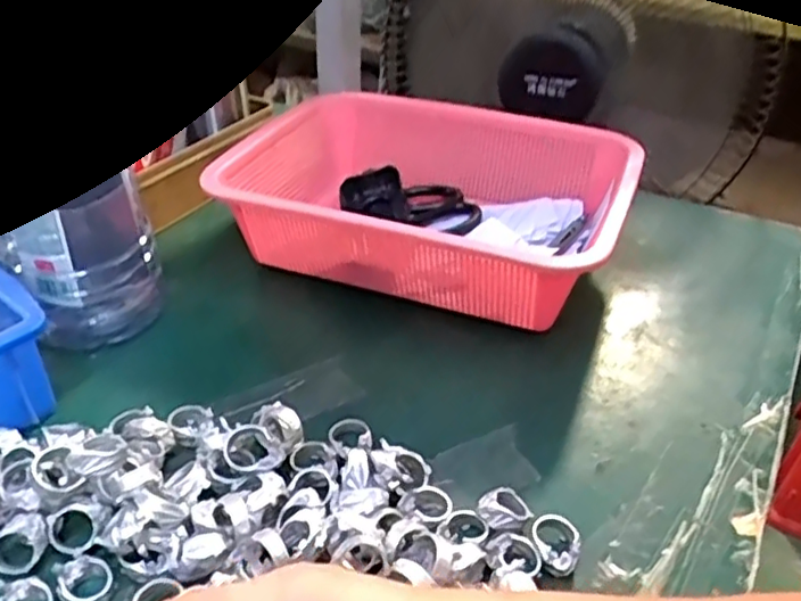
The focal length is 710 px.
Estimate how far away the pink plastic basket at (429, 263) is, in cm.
57.2
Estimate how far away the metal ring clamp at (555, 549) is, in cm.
35.5
